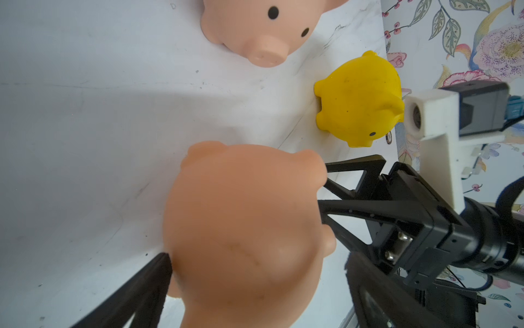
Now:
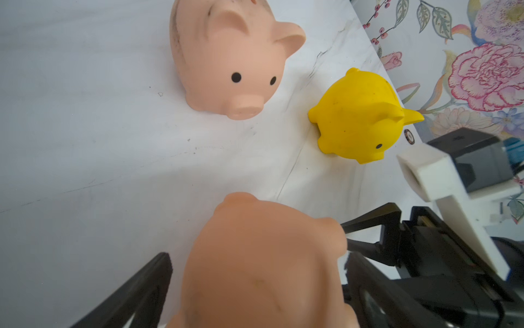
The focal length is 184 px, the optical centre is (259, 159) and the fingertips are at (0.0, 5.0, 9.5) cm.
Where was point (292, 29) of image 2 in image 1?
out of view
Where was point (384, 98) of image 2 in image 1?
[391, 89]
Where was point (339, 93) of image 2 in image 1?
[352, 72]
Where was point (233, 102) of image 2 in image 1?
[260, 42]
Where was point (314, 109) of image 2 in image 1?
[321, 83]
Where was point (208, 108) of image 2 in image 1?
[228, 40]
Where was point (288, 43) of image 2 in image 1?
out of view
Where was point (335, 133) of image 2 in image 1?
[337, 111]
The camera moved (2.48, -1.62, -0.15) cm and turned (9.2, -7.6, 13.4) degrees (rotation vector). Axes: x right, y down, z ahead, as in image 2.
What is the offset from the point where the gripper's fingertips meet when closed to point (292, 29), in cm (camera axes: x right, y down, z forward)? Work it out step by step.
Same point in image 1: out of view, so can't triangulate
Depth by eye ≈ 14.2 cm
Right of the camera ≈ 2.5 cm
Down from the camera ≈ -9.4 cm
Offset = (right, down, depth) - fingertips = (2.5, -9.4, 14.2) - (0.0, 5.0, 9.5) = (2.5, -14.4, 4.7) cm
Would closing now pinch that exact spot? no
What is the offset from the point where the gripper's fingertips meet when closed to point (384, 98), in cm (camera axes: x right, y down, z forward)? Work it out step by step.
Same point in image 1: (391, 89)
Lens distortion: small, but non-square pixels can throw off triangulation
Depth by eye ≈ 21.5 cm
Right of the camera ≈ 14.6 cm
Down from the camera ≈ -6.7 cm
Offset = (right, down, depth) - fingertips = (14.6, -6.7, 21.5) - (0.0, 5.0, 9.5) = (14.6, -11.7, 12.0) cm
Would closing now pinch that exact spot? no
